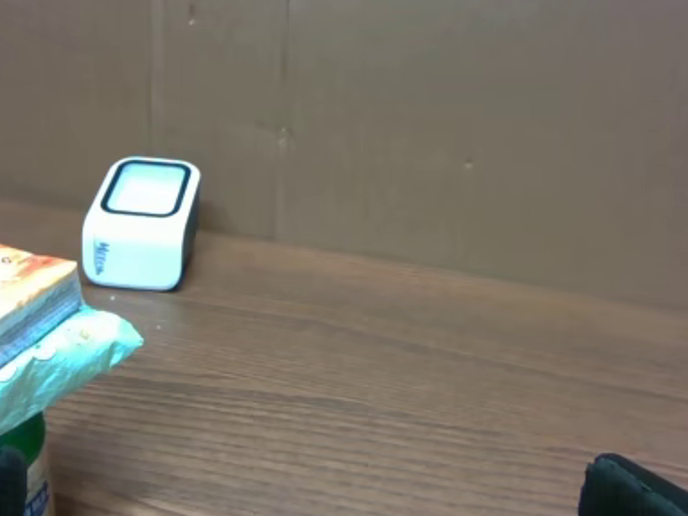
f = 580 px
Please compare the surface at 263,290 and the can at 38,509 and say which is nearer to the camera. the can at 38,509
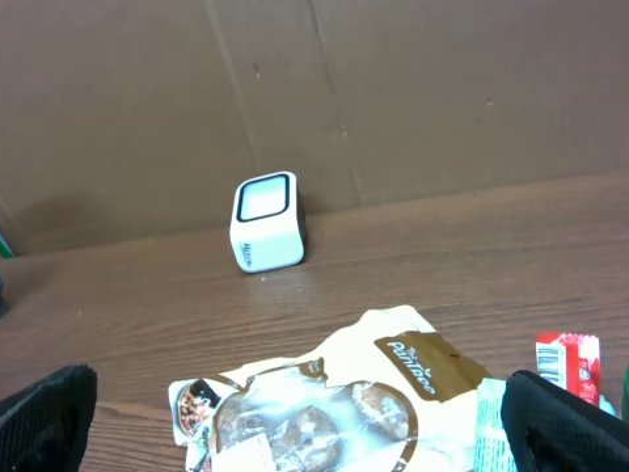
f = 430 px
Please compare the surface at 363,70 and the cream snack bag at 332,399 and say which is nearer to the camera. the cream snack bag at 332,399
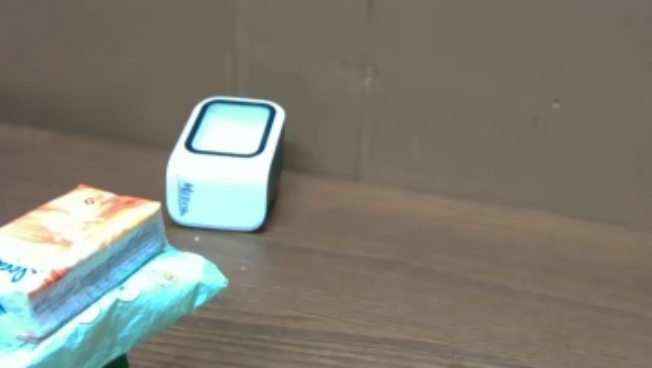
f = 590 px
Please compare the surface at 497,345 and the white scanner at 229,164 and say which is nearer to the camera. the surface at 497,345
